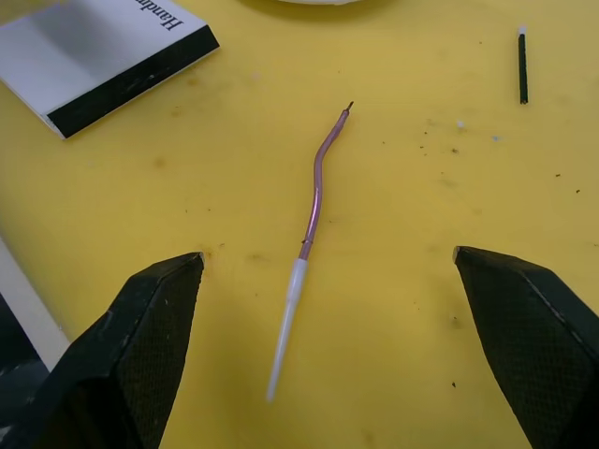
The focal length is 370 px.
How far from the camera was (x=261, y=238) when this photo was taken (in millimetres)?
126

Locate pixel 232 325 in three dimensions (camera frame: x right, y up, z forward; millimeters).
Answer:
(-20, -29, 110)

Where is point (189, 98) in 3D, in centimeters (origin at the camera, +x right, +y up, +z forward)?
(-4.9, 5.7, 16.1)

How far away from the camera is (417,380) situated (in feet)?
0.332

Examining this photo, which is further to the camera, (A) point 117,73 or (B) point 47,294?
(A) point 117,73

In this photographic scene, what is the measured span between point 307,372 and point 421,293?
43 millimetres

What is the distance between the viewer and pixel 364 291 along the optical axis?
11.7 centimetres

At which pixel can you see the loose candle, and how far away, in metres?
(315, 201), 0.132 metres

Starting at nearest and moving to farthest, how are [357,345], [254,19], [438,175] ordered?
[357,345], [438,175], [254,19]

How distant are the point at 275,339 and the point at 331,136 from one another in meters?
0.082

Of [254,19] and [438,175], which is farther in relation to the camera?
[254,19]

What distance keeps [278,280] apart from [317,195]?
0.035m

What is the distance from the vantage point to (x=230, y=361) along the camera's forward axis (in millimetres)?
103

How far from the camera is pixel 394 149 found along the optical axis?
148 mm

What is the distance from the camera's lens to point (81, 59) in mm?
156

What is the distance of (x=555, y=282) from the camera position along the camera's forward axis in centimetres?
7.2

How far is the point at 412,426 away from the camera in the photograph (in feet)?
0.315
